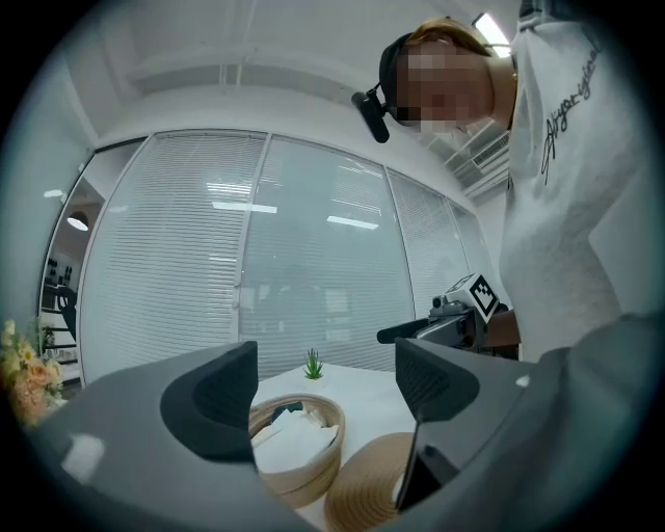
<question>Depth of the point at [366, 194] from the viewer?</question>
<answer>45.3in.</answer>
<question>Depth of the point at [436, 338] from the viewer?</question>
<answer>5.7in.</answer>
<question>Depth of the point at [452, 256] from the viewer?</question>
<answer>55.4in.</answer>
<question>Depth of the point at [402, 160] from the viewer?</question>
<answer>61.8in.</answer>
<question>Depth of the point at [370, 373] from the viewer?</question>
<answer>20.6in.</answer>
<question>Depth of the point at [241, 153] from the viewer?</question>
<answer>34.9in.</answer>
